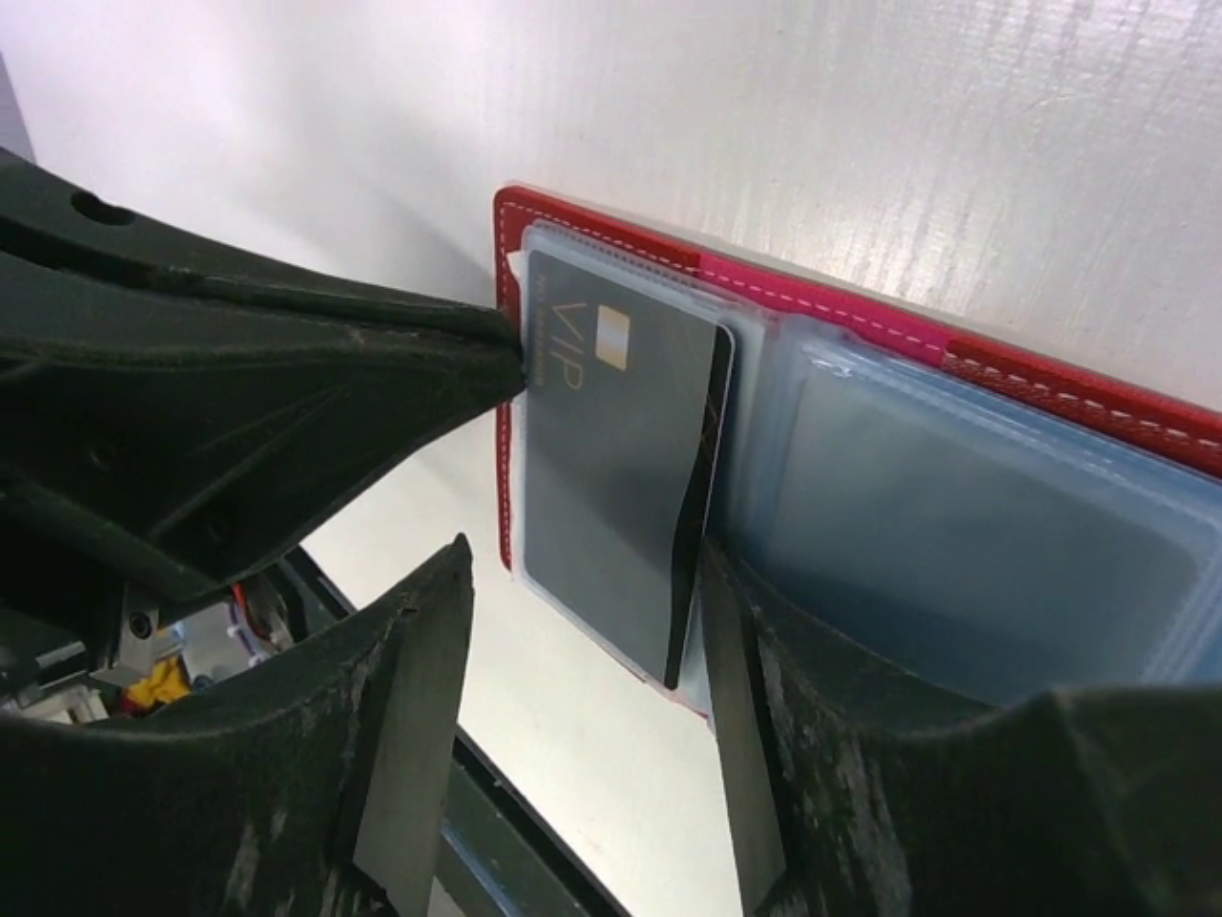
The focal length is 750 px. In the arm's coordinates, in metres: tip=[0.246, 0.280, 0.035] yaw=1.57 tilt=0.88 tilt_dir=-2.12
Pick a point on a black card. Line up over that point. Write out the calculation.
Black card: pixel (625, 371)
Going straight down, the gripper lands at: (628, 539)
Gap right in the image ~ -0.001 m
Gap up in the image ~ 0.036 m
Image right, in the arm's axes = (cos(yaw), sin(yaw)) = (cos(1.57), sin(1.57)) = (0.001, 1.000)
Image up, in the arm's axes = (-sin(yaw), cos(yaw)) = (-1.000, 0.001)
Move = gap right * image right + gap up * image up = -0.001 * (0.001, 1.000) + 0.036 * (-1.000, 0.001) = (-0.036, -0.001) m
New position = tip + move = (0.246, 0.280) + (-0.036, -0.001) = (0.210, 0.279) m
Distance to move = sqrt((-0.036)**2 + (-0.001)**2) = 0.036 m
Lined up before moving (within 0.02 m)? 0.036 >= 0.02, so no
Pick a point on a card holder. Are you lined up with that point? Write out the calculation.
Card holder: pixel (1012, 553)
Going straight down, the gripper lands at: (628, 539)
Gap right in the image ~ 0.070 m
Gap up in the image ~ 0.027 m
Image right, in the arm's axes = (cos(yaw), sin(yaw)) = (cos(1.57), sin(1.57)) = (0.001, 1.000)
Image up, in the arm's axes = (-sin(yaw), cos(yaw)) = (-1.000, 0.001)
Move = gap right * image right + gap up * image up = 0.070 * (0.001, 1.000) + 0.027 * (-1.000, 0.001) = (-0.027, 0.070) m
New position = tip + move = (0.246, 0.280) + (-0.027, 0.070) = (0.219, 0.350) m
Distance to move = sqrt((-0.027)**2 + 0.070**2) = 0.075 m
Lined up (within 0.02 m)? 0.075 >= 0.02, so no
